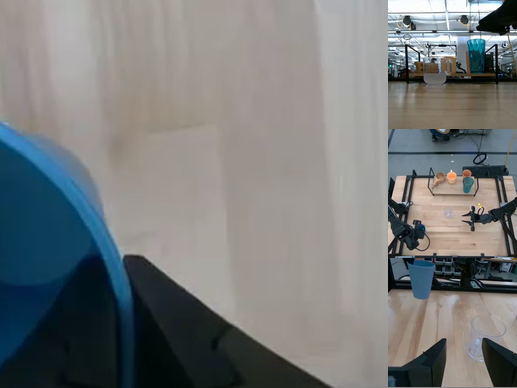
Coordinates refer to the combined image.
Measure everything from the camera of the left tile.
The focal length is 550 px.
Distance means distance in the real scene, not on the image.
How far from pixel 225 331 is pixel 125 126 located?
6.68 inches

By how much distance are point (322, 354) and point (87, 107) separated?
0.155 m

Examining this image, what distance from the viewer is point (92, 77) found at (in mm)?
230

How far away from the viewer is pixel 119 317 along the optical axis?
0.083 metres

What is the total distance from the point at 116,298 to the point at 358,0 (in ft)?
0.664

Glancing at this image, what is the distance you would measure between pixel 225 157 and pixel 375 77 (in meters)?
0.070

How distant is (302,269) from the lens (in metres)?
0.261

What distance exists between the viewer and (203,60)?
238 millimetres

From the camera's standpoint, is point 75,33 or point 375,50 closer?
point 75,33

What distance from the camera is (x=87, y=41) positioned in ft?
0.745

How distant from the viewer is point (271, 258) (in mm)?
258

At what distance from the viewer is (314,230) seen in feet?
0.850

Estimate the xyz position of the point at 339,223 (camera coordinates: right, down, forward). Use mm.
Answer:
(61, 13, 261)

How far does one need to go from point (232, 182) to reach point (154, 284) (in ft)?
0.525

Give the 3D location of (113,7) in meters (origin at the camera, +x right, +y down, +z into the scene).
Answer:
(-0.034, -0.078, 0.227)

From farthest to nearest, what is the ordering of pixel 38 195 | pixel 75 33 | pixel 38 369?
pixel 75 33 → pixel 38 195 → pixel 38 369

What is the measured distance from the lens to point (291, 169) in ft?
0.829

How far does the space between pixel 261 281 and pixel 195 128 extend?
0.246 ft

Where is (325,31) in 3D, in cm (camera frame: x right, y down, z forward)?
(5.2, -6.7, 24.5)

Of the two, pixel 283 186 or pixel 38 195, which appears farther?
pixel 283 186

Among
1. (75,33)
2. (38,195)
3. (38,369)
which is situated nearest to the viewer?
(38,369)

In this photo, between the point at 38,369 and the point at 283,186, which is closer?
the point at 38,369

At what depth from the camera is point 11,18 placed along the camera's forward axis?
219 millimetres
